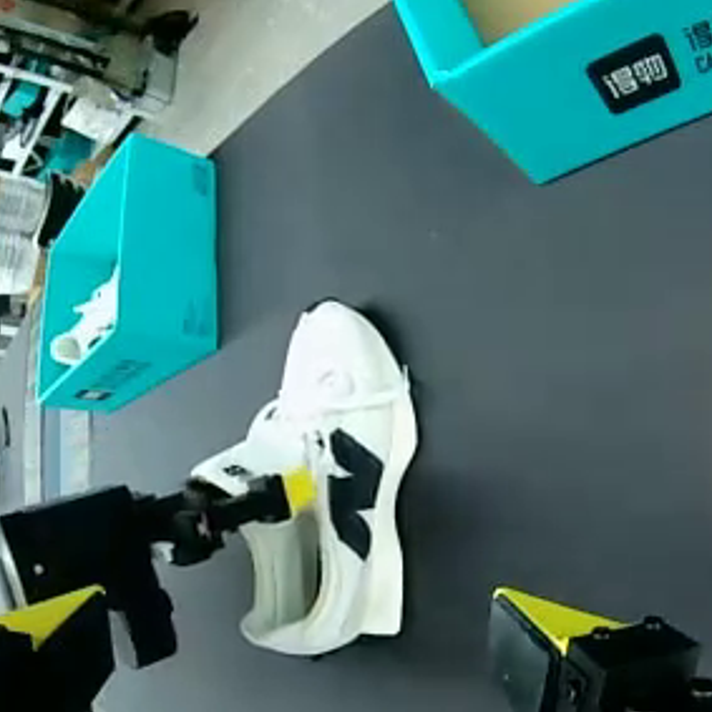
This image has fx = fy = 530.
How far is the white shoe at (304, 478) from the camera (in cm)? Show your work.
Physical size ~ 27.9 cm
Edge pixels: (290, 651), (319, 305)
Apparent size = sqrt((319 - 290)**2 + (651 - 305)**2) = 347 px
Depth = focal length * physical size / apparent size = 530 * 27.9 / 347 = 42.6 cm
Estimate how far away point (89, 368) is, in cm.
66.3
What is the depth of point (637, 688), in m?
0.056
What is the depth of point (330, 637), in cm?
37.4
